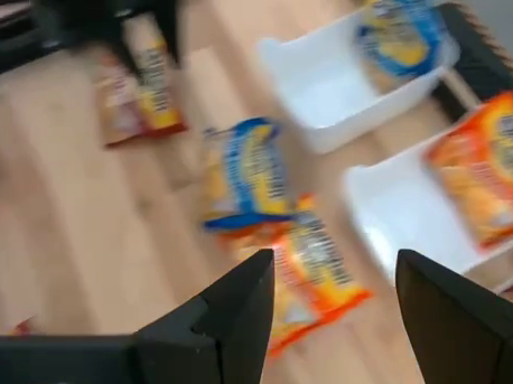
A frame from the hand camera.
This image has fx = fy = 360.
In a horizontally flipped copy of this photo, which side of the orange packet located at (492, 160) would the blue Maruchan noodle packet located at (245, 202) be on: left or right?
right
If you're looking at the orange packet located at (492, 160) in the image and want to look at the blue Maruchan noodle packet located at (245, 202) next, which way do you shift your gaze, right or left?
left
